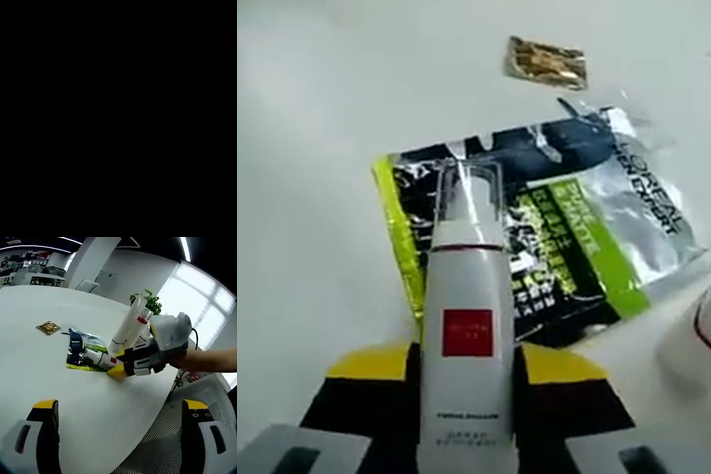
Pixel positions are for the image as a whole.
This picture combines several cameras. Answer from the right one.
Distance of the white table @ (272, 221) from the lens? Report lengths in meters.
0.157

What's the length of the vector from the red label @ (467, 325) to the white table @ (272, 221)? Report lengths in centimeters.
11.2

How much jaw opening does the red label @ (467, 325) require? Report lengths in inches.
0.6

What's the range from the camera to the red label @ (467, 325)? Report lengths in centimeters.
10.5

